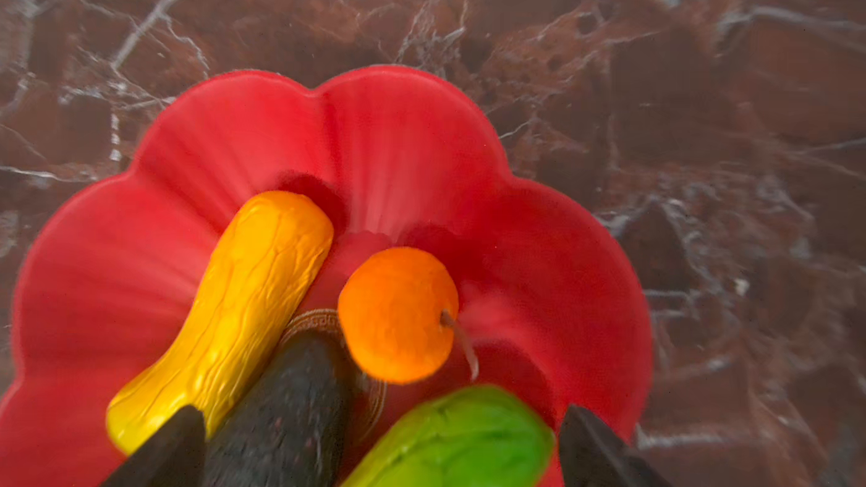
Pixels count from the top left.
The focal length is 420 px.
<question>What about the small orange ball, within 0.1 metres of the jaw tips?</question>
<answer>yes</answer>
